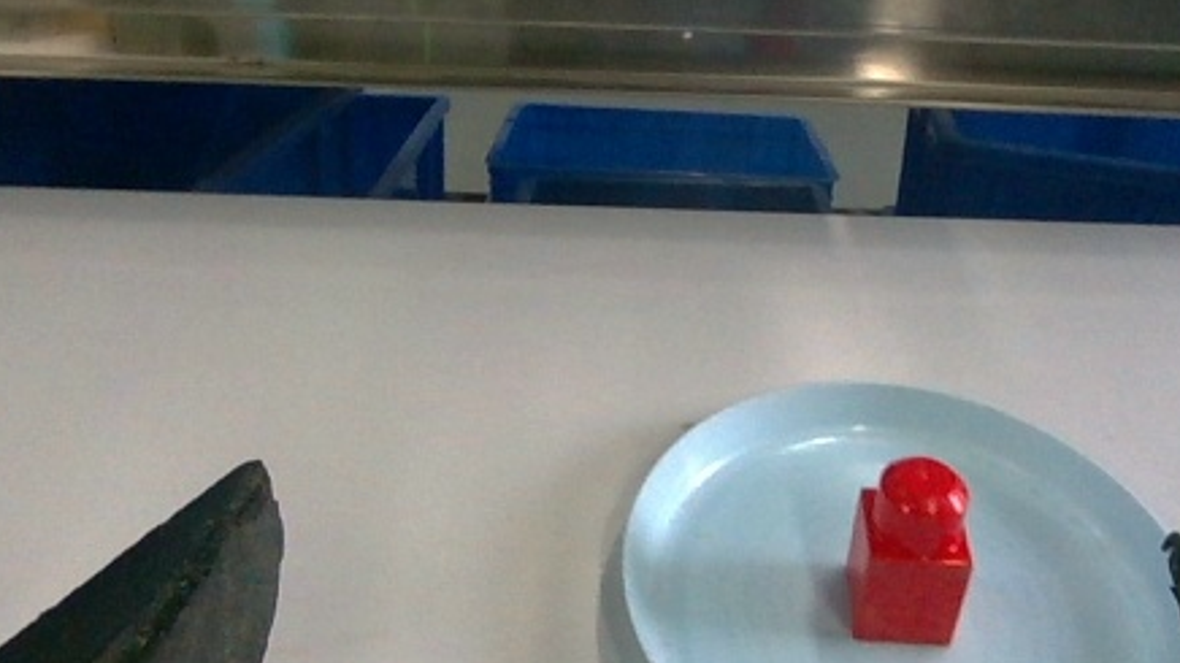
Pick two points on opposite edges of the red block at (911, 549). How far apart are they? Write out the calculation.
Real span ≈ 5.9 cm
Edges: (905, 641), (918, 458)
Apparent span = √((918 − 905)² + (641 − 458)²) = 183 px
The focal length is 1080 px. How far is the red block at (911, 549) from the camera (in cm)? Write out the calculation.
Depth = focal length × real span / apparent span = 1080 × 5.9 / 183 = 34.8 cm
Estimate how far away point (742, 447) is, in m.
0.407
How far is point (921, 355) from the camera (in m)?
0.475
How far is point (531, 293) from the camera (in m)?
0.505
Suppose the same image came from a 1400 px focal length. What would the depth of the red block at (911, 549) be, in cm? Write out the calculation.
Depth = focal length × real span / apparent span = 1400 × 5.9 / 183 = 45.1 cm
